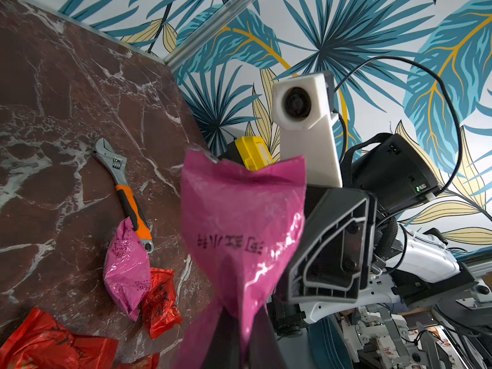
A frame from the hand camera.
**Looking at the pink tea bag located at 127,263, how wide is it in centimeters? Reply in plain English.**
Just about 6.1 centimeters.

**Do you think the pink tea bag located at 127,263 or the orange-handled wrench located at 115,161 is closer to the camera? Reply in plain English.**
the pink tea bag

